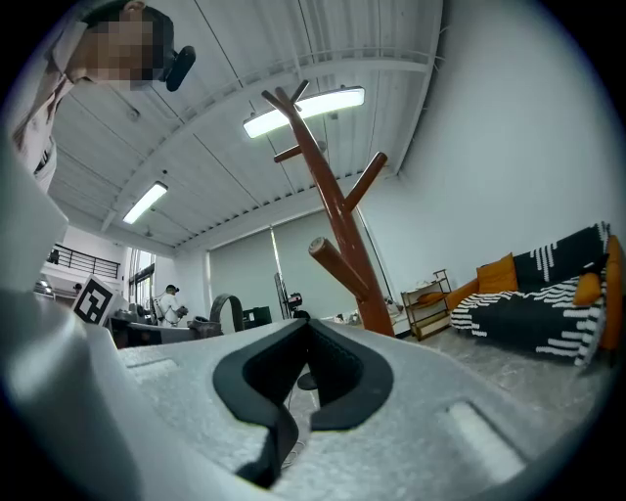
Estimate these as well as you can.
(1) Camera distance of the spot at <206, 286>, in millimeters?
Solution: 2757 millimeters
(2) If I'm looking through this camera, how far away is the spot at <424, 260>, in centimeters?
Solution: 201.1 centimeters
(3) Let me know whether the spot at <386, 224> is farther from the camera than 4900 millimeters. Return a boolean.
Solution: False
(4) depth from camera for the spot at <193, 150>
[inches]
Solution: 50.9 inches
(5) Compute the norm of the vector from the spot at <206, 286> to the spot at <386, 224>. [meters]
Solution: 3.768 meters
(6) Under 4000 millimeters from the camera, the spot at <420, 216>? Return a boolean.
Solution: True
